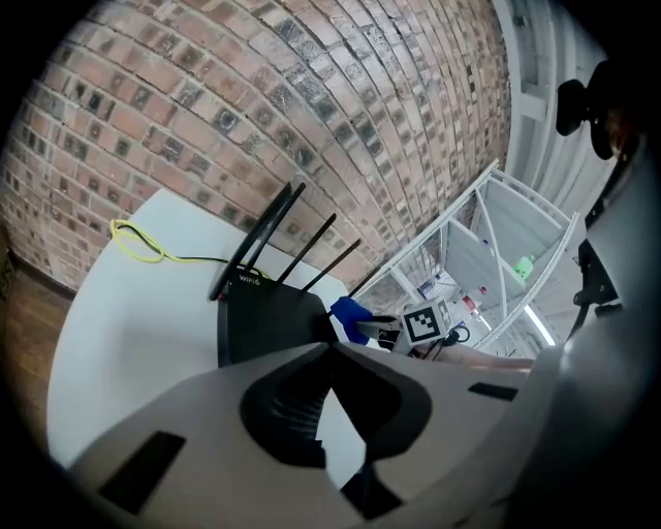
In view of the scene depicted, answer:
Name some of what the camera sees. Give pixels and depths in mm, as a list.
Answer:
- router [262, 316]: 234 mm
- cloth [349, 314]: 361 mm

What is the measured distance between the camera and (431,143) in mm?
460

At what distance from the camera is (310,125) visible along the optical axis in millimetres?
313

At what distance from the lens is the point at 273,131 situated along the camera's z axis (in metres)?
0.293

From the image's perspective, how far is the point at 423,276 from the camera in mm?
1444

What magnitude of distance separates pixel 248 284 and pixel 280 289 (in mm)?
77

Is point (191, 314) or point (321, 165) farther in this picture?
point (321, 165)

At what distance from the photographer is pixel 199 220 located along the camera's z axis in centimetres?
30.7

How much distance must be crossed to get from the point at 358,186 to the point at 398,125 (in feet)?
0.803

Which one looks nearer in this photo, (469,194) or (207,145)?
(207,145)

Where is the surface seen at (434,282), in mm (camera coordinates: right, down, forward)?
(767, 153, 1031)

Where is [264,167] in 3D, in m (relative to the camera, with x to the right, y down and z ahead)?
(-0.170, -0.242, 0.345)

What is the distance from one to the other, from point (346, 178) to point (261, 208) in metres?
0.275

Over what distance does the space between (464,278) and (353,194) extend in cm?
129.4

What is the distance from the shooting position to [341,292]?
726 millimetres

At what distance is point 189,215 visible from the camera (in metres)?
0.287

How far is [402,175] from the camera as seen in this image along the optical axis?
0.524 meters
